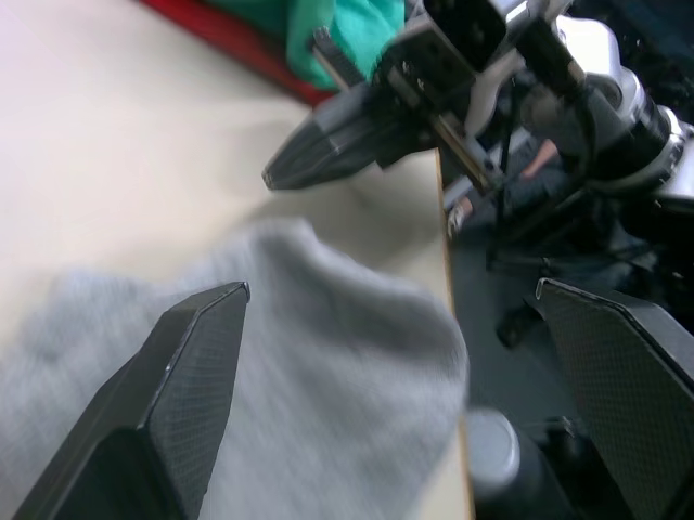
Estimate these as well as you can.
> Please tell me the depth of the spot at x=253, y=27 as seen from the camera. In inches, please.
~11 inches.
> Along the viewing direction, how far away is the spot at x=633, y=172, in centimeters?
~28 centimeters.
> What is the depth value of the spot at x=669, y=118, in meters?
~0.28 meters.
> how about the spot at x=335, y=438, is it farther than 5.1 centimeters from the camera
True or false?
True.
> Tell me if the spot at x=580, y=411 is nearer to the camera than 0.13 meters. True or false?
True.
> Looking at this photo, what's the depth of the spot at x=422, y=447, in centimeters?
~13 centimeters.
